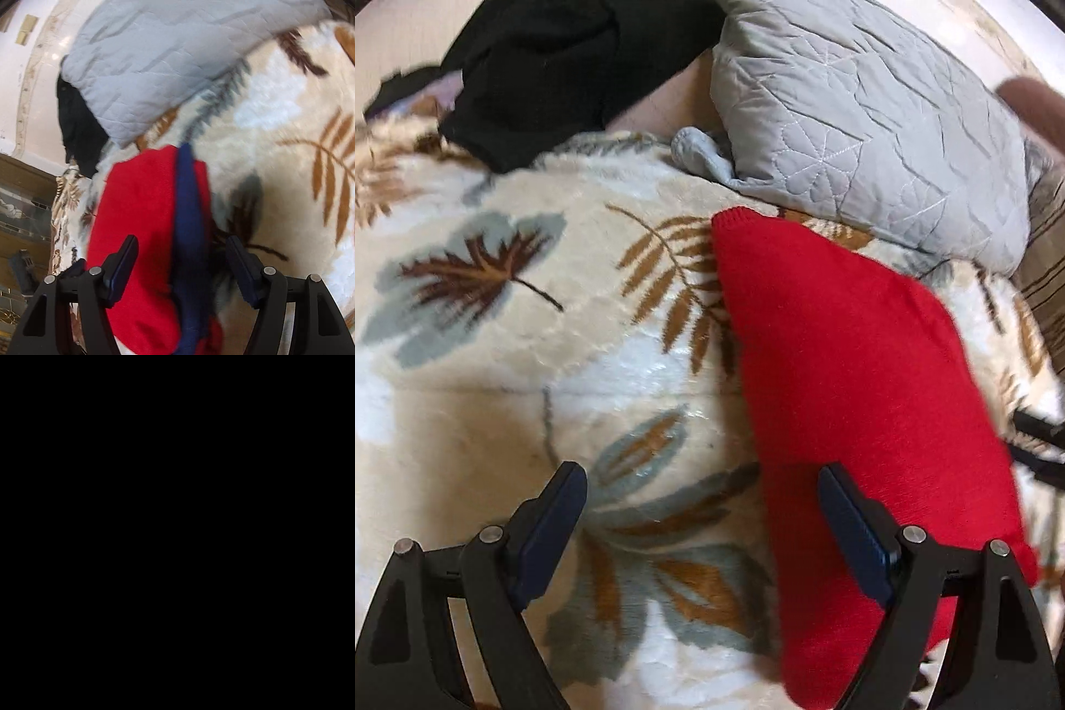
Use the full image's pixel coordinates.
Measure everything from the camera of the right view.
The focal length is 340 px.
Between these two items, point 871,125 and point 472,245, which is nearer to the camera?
point 472,245

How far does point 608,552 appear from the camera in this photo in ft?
0.416

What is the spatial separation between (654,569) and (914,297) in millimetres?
246

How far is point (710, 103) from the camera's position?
31.4 centimetres

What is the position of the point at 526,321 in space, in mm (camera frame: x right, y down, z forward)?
(-105, -21, 174)

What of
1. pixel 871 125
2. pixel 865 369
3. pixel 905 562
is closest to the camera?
pixel 905 562

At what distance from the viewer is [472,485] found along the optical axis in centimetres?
11.9

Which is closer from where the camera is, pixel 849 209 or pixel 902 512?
pixel 902 512

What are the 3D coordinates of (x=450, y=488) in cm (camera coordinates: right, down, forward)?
(-12.2, 6.1, 11.3)

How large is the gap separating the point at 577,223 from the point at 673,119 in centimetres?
22.7

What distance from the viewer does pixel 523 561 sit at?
62 mm

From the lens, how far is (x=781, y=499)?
0.418ft

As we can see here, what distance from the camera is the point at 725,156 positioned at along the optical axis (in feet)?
0.918

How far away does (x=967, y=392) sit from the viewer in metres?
0.164

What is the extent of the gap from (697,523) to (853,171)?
0.997 feet

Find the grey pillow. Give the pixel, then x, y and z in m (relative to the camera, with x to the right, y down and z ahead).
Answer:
(865, 121), at (0.151, -0.229, 0.240)

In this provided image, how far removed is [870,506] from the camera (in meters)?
0.083

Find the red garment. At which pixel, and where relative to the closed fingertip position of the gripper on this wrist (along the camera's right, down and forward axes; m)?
(854, 382), offset (0.067, -0.031, 0.008)

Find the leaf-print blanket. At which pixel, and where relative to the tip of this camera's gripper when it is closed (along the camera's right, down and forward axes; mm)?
(494, 382), offset (-108, -30, 20)

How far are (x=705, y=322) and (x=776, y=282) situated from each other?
0.054m
